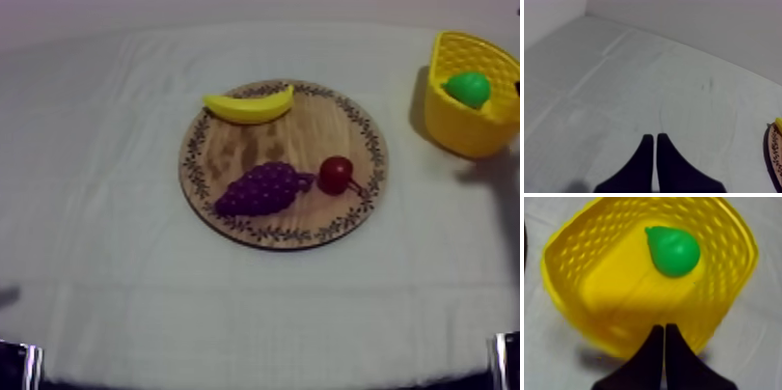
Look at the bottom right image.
- Judging by the image, how wide do you think the pear seen at (674, 251) is, in centimeters?
- Around 6.4 cm, I'd say.
